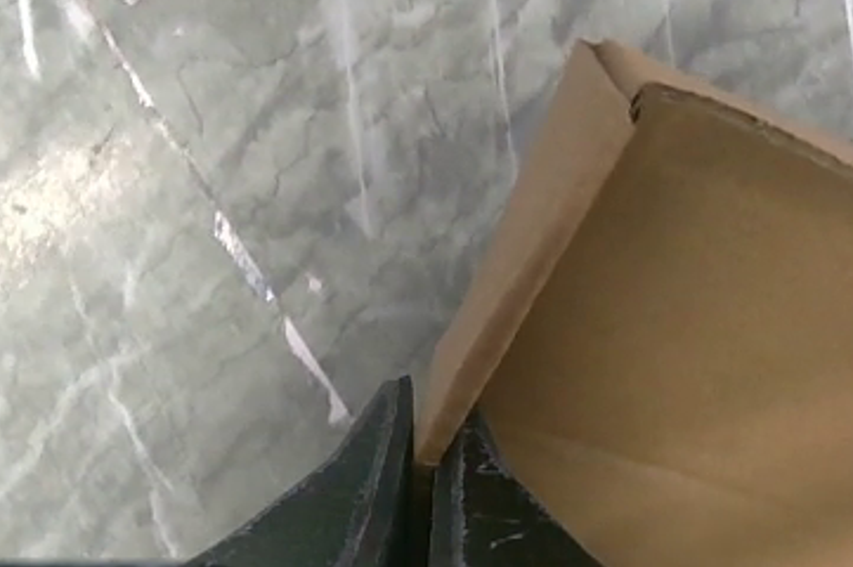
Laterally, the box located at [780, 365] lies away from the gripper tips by 2.9 in right.
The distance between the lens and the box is 8.1 in.
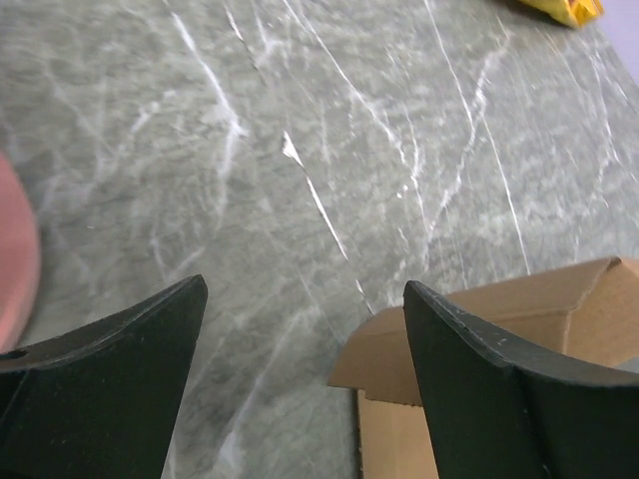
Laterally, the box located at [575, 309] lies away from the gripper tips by 3.3 in right.
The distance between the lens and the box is 4.7 in.
